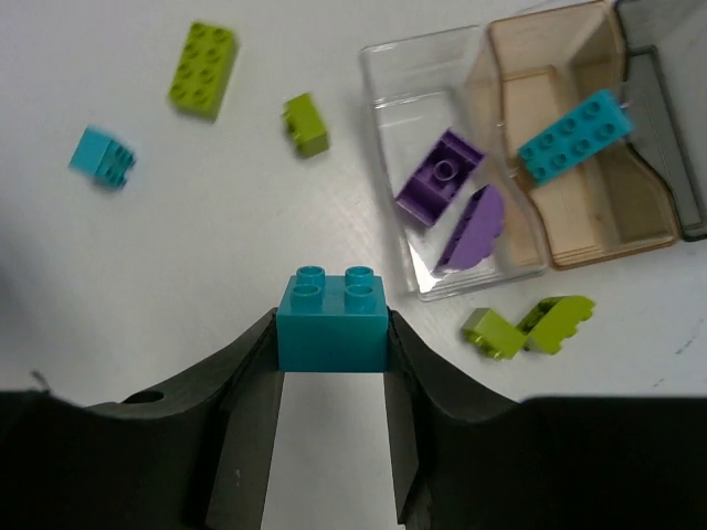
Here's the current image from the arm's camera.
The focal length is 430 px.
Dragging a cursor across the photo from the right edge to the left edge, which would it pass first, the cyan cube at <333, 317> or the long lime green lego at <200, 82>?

The cyan cube

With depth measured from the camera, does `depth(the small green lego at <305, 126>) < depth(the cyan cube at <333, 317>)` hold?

No

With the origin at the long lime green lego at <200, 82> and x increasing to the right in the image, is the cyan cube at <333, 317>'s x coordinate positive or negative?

Positive

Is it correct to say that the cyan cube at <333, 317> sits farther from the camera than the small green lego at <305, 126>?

No

